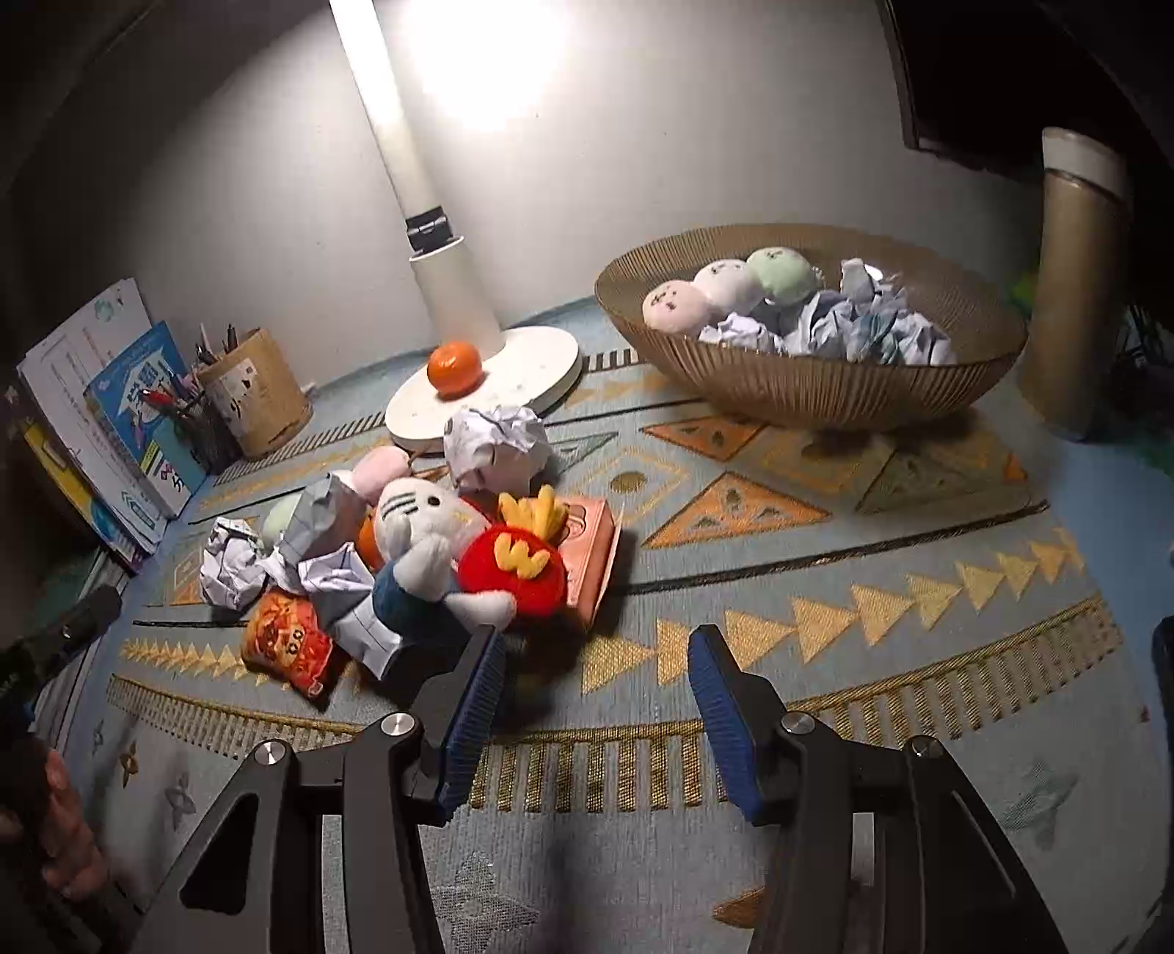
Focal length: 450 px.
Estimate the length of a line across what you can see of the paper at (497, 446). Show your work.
Actual size: about 4.2 cm
Edge pixels: (497, 407), (497, 492)
Apparent size = 492 - 407 = 85 px
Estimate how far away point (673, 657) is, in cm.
15.8
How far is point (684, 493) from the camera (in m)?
0.214
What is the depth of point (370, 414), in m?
0.369
